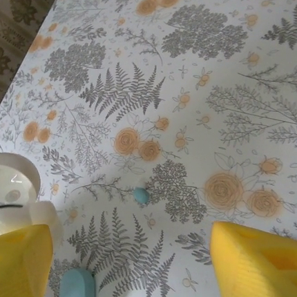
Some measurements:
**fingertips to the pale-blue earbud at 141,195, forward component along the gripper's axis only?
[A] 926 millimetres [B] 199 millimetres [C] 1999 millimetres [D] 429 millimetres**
[B] 199 millimetres

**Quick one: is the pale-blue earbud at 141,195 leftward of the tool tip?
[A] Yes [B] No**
[B] No

